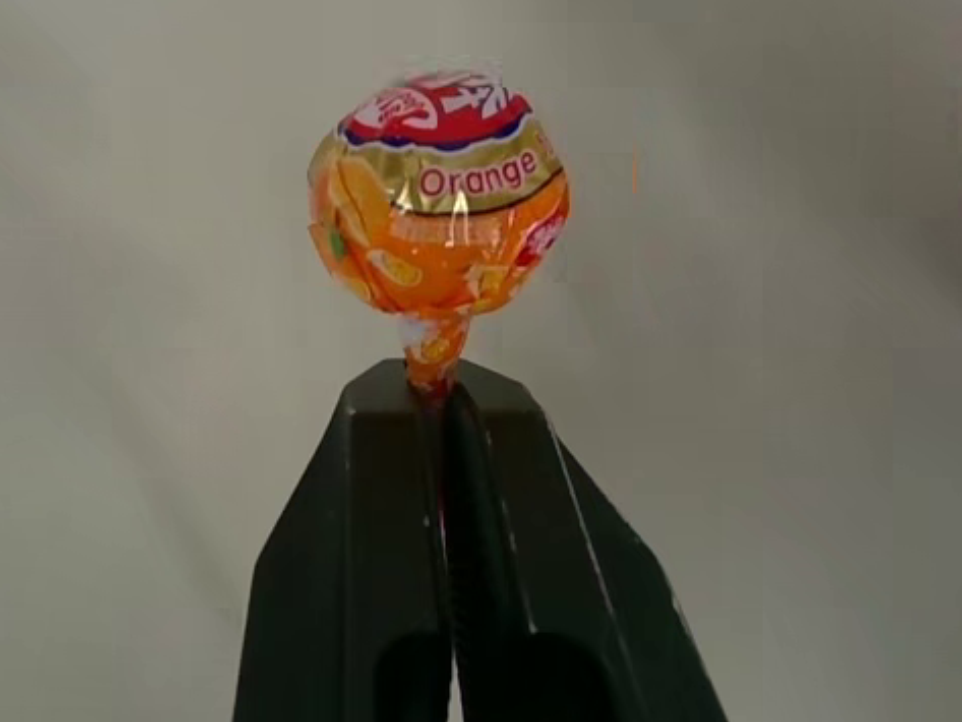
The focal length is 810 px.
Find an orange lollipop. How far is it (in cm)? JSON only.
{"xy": [438, 220], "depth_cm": 7.9}
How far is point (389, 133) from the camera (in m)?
0.08
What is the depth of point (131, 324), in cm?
12.7
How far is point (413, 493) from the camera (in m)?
0.07
